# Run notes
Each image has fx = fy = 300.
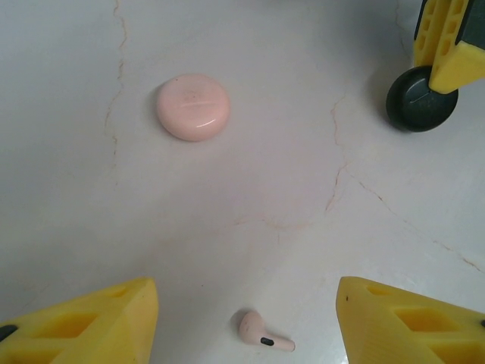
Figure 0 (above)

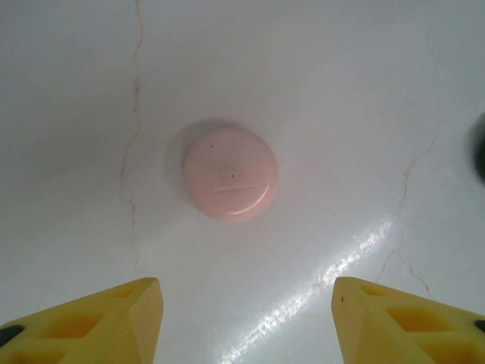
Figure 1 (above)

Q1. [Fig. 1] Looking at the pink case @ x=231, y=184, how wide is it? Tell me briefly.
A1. The pink case @ x=231, y=184 has a width of 4.8 centimeters.

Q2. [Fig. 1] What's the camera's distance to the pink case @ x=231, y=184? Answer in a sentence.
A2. The distance between the camera and the pink case @ x=231, y=184 comes out to 14.8 centimeters.

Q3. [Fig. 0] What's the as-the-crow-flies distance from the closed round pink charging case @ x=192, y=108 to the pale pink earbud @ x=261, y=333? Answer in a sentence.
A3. The pale pink earbud @ x=261, y=333 lies at a distance from the closed round pink charging case @ x=192, y=108 of about 14.0 centimeters.

